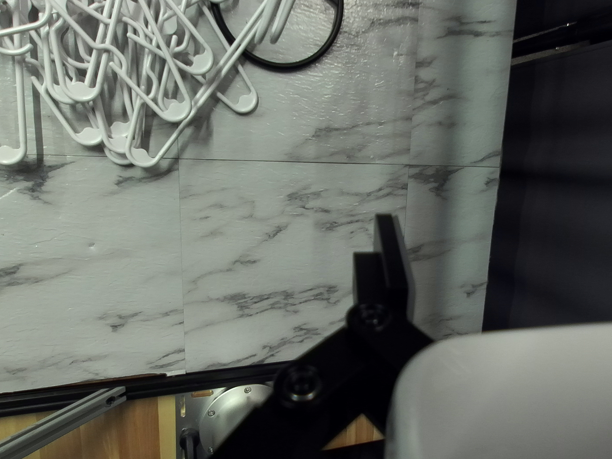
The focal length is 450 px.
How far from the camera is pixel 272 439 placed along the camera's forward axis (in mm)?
85

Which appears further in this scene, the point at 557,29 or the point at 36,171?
the point at 557,29

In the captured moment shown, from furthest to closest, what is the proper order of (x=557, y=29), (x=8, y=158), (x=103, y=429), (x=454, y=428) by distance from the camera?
(x=557, y=29) > (x=103, y=429) > (x=8, y=158) > (x=454, y=428)

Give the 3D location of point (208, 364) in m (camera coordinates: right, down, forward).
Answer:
(-0.129, 0.182, 0.612)

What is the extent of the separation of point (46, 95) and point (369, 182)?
0.393 metres

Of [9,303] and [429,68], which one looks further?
[429,68]

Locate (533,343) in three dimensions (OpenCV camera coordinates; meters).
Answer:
(0.038, 0.019, 0.072)

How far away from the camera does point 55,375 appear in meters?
0.561

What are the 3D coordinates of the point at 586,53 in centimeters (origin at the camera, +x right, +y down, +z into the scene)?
(41.5, -26.1, 64.5)

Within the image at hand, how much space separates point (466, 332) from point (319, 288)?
0.893 ft

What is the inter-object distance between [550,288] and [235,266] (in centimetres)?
52.9

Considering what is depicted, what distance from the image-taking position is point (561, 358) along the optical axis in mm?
69

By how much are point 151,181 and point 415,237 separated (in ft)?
1.220

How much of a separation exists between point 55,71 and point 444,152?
49.8 cm

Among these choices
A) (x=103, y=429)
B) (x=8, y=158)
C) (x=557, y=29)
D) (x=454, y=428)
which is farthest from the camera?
(x=557, y=29)

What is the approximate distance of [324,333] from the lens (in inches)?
25.63

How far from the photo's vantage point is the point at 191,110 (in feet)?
1.771

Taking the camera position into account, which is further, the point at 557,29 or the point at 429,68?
the point at 557,29

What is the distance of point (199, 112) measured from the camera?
0.550 m

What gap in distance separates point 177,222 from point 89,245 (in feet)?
0.334

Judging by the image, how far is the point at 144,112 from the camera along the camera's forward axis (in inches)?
20.87

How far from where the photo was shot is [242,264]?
1.965 feet

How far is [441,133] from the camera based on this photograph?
644mm
